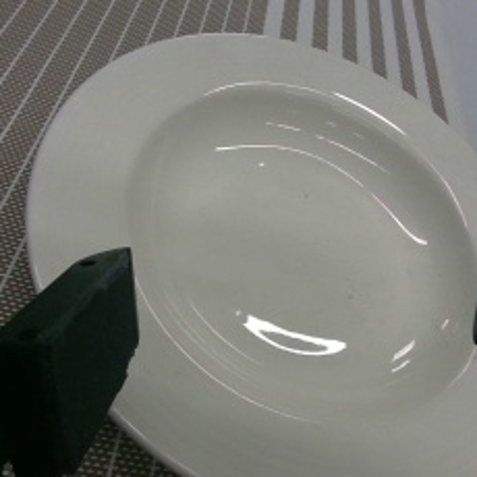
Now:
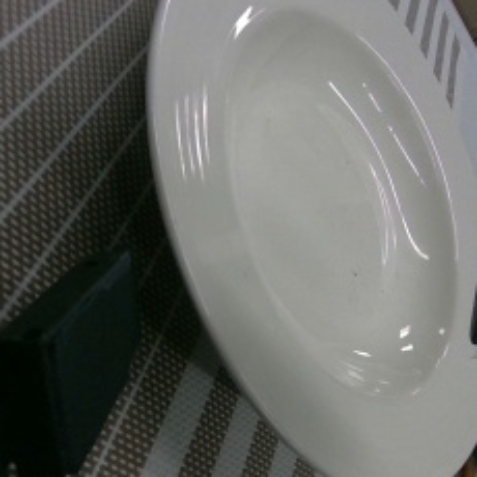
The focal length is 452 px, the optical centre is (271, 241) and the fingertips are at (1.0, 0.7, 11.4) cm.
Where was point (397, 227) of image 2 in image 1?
[389, 225]
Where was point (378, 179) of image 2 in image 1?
[349, 189]
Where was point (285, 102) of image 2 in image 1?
[214, 181]
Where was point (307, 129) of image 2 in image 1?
[250, 190]
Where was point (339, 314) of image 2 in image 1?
[345, 341]
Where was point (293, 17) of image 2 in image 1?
[186, 109]
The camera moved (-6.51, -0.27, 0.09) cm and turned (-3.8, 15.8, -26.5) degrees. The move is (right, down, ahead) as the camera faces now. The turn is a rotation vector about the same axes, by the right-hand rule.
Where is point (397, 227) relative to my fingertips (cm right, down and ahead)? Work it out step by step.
Same point in image 1: (389, 225)
Lens distortion: small
Corrected for the turn = (389, 225) rotated by (3.8, -15.8, 26.5) degrees = (268, 222)
Parallax in x = 268 - 397 = -129 px
Pixels from centre = 268 - 271 = -3 px
Depth = (focal length * move right - pixels from centre * move ahead) / parallax = (452 * (-6.51) - (-3) * 0.09) / (-129) = (-2942.52 - (-0.27)) / (-129) = -2942.25 / (-129) = 22.8 cm
Right of the camera = (x - centre x) * depth / focal length = (397 - 271) * 22.8 / 452 = 6.4 cm
Down from the camera = (y - centre y) * depth / focal length = (227 - 241) * 22.8 / 452 = -0.7 cm
From the fingertips = (right, down, depth) - fingertips = (6.4, -0.7, 22.8) - (1.0, 0.7, 11.4) = (5.4, -1.4, 11.4) cm
Between the fingers? no
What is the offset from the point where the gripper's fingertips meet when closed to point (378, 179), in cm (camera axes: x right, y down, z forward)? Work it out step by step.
Same point in image 1: (349, 189)
Lens distortion: small
Corrected for the turn = (349, 189) rotated by (3.8, -15.8, 26.5) degrees = (250, 172)
Parallax in x = 250 - 378 = -128 px
Pixels from centre = 250 - 271 = -21 px
Depth = (focal length * move right - pixels from centre * move ahead) / parallax = (452 * (-6.51) - (-21) * 0.09) / (-128) = (-2942.52 - (-1.89)) / (-128) = -2940.63 / (-128) = 23.0 cm
Right of the camera = (x - centre x) * depth / focal length = (378 - 271) * 23.0 / 452 = 5.4 cm
Down from the camera = (y - centre y) * depth / focal length = (179 - 241) * 23.0 / 452 = -3.2 cm
From the fingertips = (right, down, depth) - fingertips = (5.4, -3.2, 23.0) - (1.0, 0.7, 11.4) = (4.4, -3.9, 11.6) cm
Between the fingers? no
